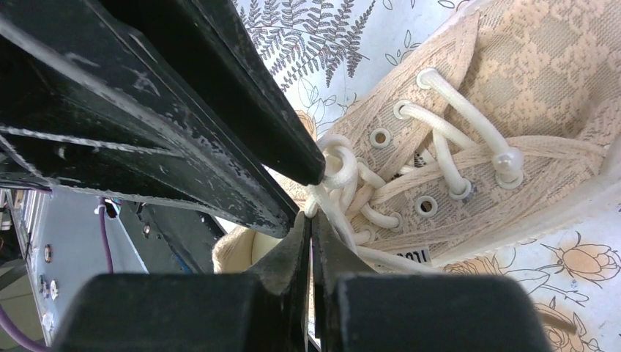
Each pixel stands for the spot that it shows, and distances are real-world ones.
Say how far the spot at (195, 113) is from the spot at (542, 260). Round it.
16 cm.
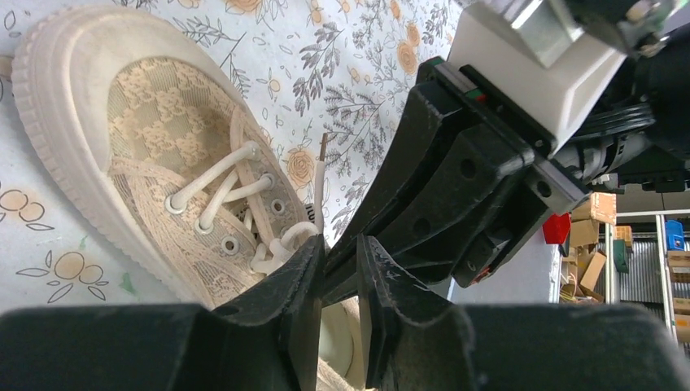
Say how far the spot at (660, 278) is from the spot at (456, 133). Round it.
457 cm.
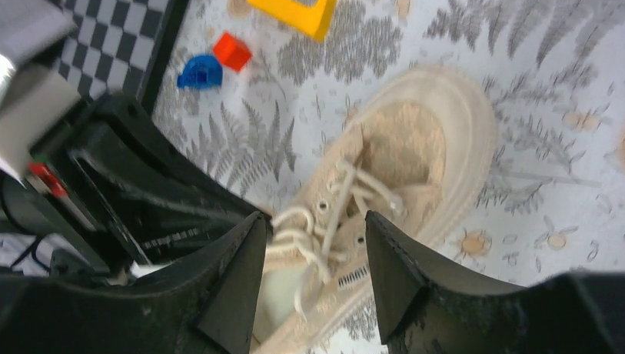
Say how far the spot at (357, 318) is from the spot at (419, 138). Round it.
15 cm.
